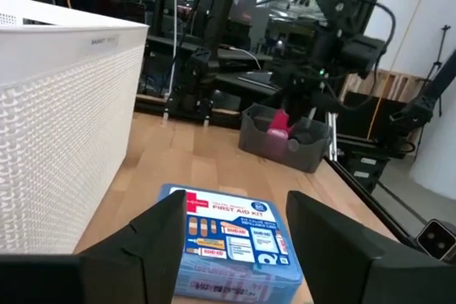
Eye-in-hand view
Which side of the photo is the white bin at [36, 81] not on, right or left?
right
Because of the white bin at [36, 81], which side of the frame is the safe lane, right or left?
right
